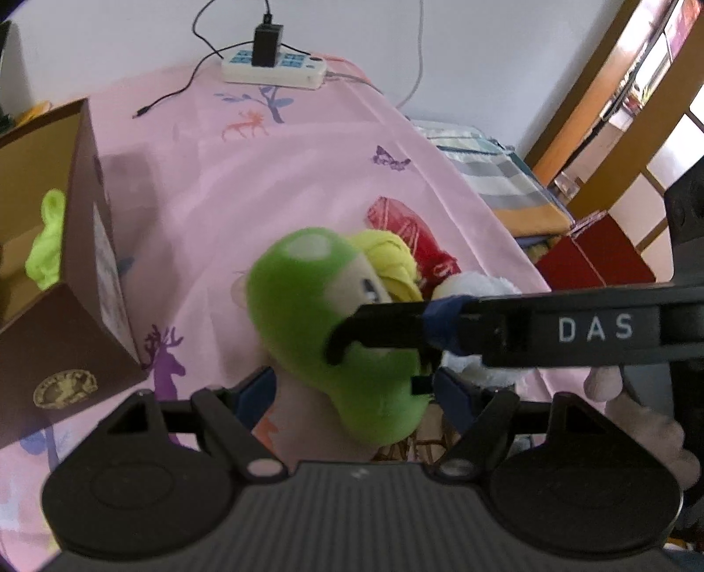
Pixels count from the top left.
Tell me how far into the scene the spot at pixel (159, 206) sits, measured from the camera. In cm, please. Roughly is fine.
24 cm
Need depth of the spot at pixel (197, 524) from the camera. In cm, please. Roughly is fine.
4 cm
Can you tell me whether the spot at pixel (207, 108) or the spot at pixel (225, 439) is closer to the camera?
the spot at pixel (225, 439)
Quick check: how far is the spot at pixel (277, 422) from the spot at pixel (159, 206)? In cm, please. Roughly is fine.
21 cm
